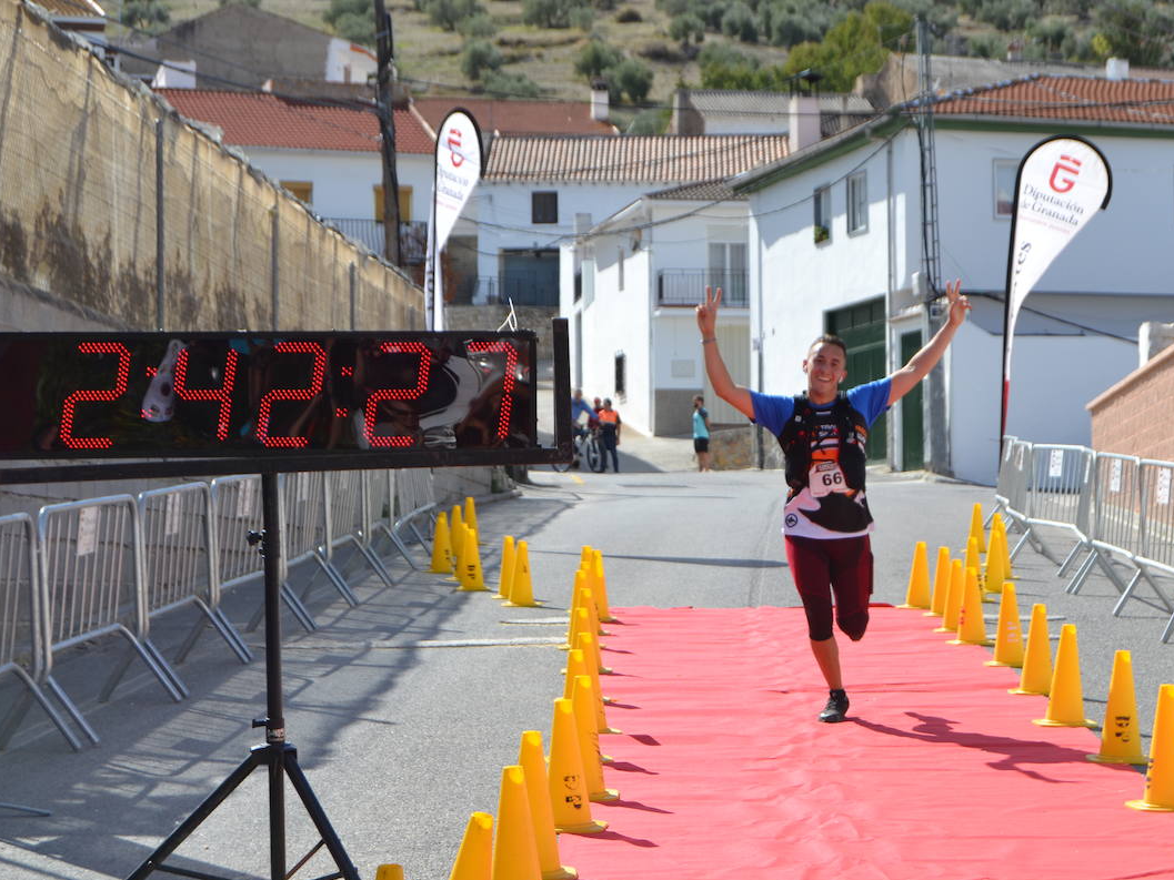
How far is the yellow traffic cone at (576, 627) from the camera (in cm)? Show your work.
Endpoints: (577, 605), (576, 648)
Physical size ≈ 26.9 cm
Size in pixels = √((577 - 576)² + (648 - 605)²) = 43 px
Focal length ≈ 1710 px
Depth = focal length × physical size / size in pixels = 1710 × 26.9 / 43 = 1069.7 cm
